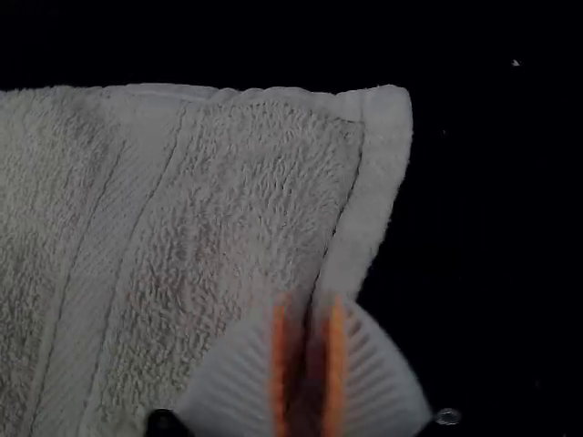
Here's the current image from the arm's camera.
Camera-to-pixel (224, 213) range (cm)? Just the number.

12.8

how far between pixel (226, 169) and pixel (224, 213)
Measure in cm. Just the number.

1.2

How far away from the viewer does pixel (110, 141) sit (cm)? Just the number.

14.1

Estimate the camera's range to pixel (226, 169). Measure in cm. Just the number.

13.2

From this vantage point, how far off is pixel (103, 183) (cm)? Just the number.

13.8

